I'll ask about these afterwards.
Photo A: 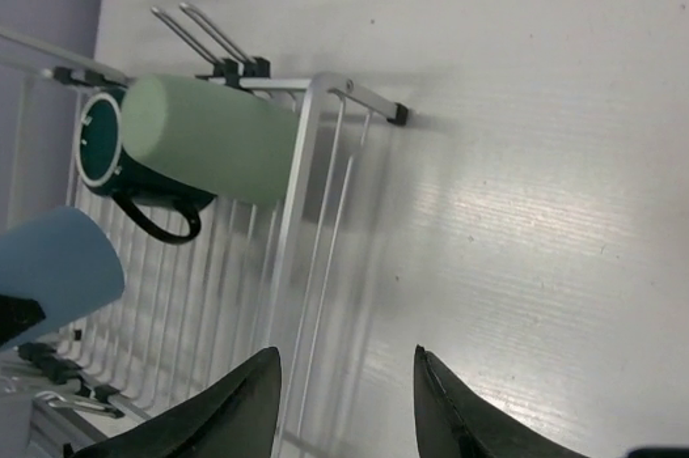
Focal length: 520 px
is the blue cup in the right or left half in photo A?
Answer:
left
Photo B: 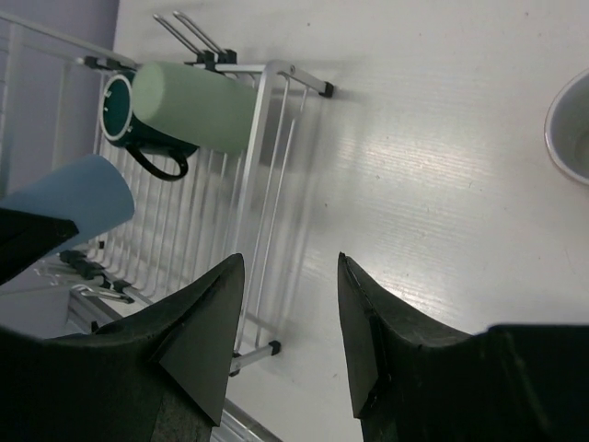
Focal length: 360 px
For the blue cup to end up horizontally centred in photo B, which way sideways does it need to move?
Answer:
right
